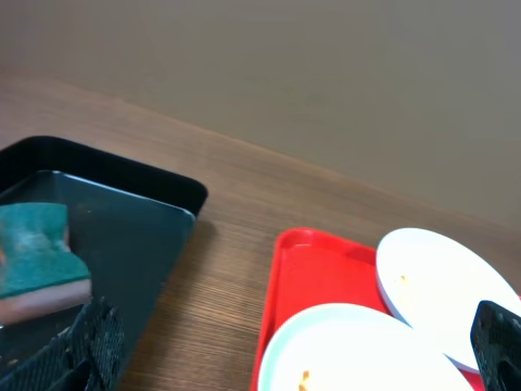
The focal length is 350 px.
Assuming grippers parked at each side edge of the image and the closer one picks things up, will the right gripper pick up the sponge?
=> No.
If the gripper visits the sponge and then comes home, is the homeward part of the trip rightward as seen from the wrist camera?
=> Yes.
